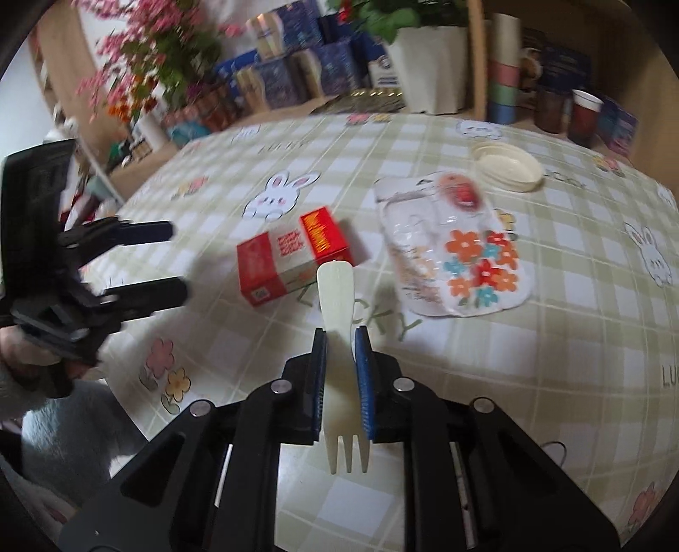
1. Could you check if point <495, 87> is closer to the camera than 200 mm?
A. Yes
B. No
B. No
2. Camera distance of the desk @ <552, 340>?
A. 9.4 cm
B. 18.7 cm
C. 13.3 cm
C. 13.3 cm
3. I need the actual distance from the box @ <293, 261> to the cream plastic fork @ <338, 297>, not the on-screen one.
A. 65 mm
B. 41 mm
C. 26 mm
A. 65 mm
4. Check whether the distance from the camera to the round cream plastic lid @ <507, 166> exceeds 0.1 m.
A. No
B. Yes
B. Yes
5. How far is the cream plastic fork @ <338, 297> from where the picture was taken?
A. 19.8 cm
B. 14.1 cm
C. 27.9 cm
B. 14.1 cm
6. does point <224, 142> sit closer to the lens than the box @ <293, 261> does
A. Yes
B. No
B. No
